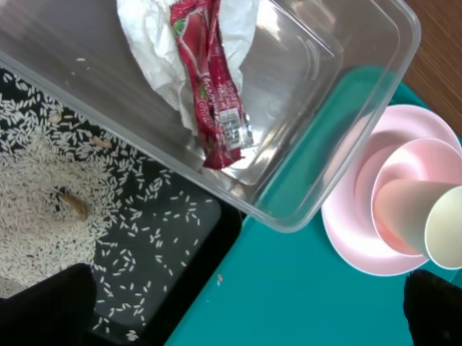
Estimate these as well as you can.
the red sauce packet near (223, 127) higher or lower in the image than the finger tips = Higher
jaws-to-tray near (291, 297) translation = Right: 0.04 metres, down: 0.21 metres, forward: 0.18 metres
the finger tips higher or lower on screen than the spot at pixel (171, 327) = Higher
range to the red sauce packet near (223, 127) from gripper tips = 0.19 metres
